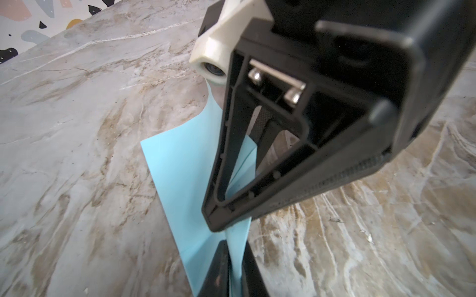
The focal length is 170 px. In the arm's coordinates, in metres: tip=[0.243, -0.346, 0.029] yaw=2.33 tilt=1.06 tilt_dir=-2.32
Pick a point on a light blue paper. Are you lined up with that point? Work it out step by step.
Light blue paper: pixel (181, 151)
Spot straight below the gripper: (236, 256)
Offset right in the picture ≈ -0.050 m
Offset up in the picture ≈ 0.081 m
Picture right, in the arm's axes = (cos(yaw), sin(yaw)) = (cos(2.33), sin(2.33)) = (-0.688, 0.725)
Picture up, in the arm's axes = (-sin(yaw), cos(yaw)) = (-0.725, -0.688)
Move = offset right * picture right + offset up * picture up = -0.050 * (-0.688, 0.725) + 0.081 * (-0.725, -0.688) = (-0.024, -0.092) m
Goal = tip + move = (0.243, -0.346) + (-0.024, -0.092) = (0.219, -0.438) m
Length of the move = sqrt((-0.024)^2 + (-0.092)^2) = 0.095 m
Lined up (within 0.02 m)? 0.095 >= 0.02, so no
